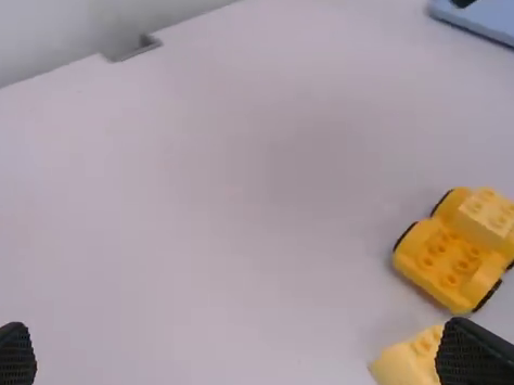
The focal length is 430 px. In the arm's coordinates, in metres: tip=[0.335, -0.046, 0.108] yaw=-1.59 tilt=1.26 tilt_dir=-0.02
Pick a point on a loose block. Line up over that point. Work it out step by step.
Loose block: pixel (409, 373)
Going straight down, the gripper lands: below the image
Gap right in the image ≈ 0.091 m
Gap up in the image ≈ 0.048 m
Image right, in the arm's axes = (cos(yaw), sin(yaw)) = (cos(-1.59), sin(-1.59)) = (-0.019, -1.000)
Image up, in the arm's axes = (-sin(yaw), cos(yaw)) = (1.000, -0.019)
Move = gap right × image right + gap up × image up = 0.091 × (-0.019, -1.000) + 0.048 × (1.000, -0.019) = (0.046, -0.092) m
Target = tip + move = (0.335, -0.046) + (0.046, -0.092) = (0.381, -0.138) m
Length of the move = √(0.046² + (-0.092)²) = 0.103 m
Already lined up (within 0.02 m)? 0.103 ≥ 0.02, so no
